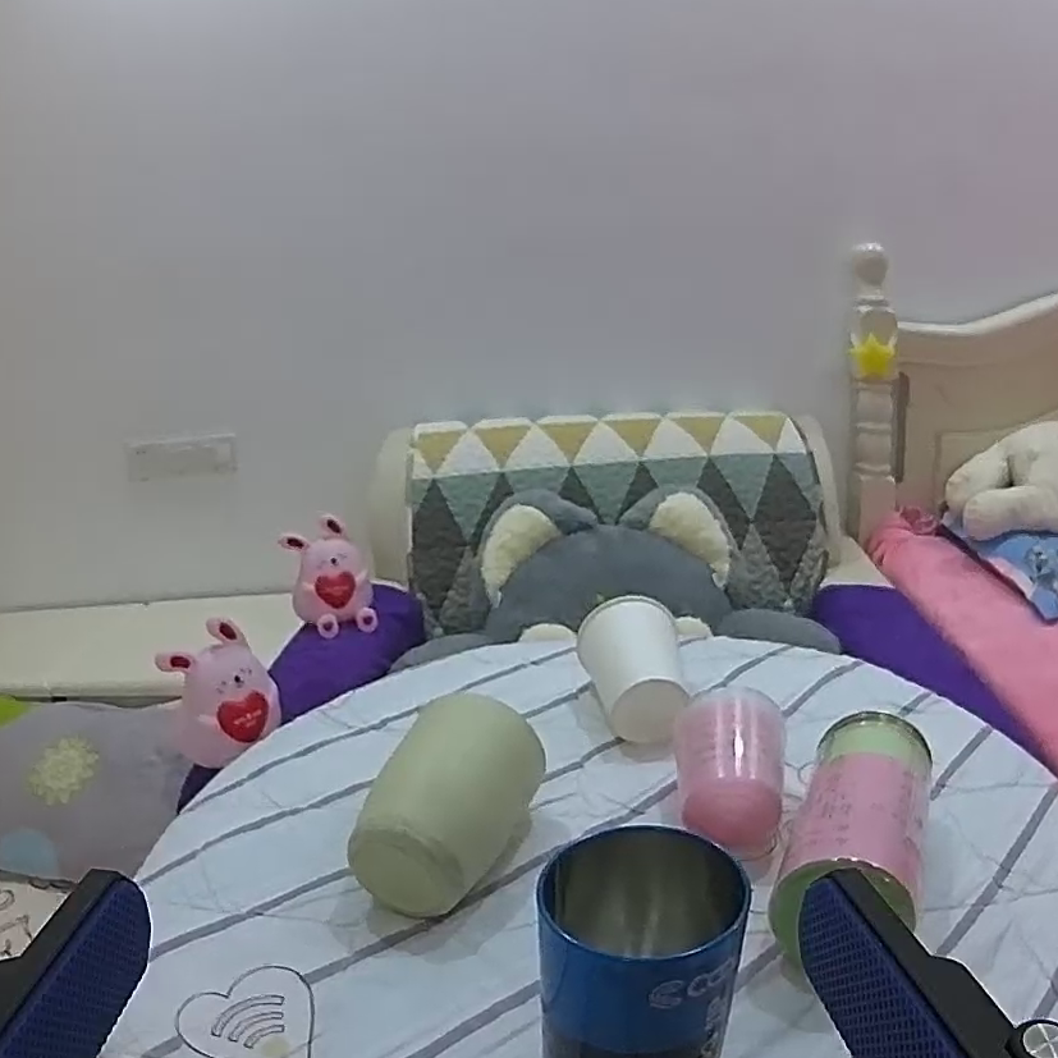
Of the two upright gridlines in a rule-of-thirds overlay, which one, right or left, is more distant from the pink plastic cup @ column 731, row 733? left
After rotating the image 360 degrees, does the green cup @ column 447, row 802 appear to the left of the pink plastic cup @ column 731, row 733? yes
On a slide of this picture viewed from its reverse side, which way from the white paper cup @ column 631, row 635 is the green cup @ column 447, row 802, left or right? right
